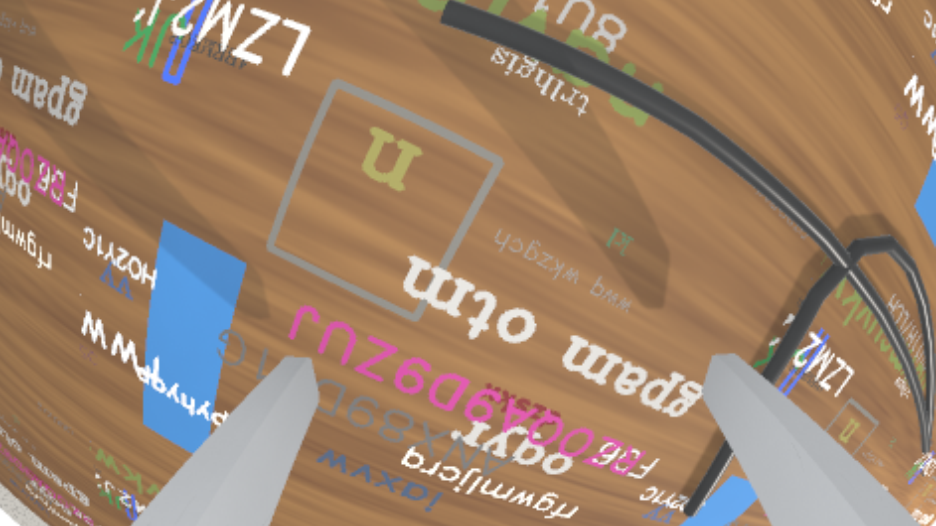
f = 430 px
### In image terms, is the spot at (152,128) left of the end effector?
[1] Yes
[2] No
1

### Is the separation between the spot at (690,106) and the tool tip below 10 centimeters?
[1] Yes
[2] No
1

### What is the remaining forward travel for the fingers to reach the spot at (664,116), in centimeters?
1.0 centimeters.

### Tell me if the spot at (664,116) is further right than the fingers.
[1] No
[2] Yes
2

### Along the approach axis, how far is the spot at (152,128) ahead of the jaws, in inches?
0.5 inches.

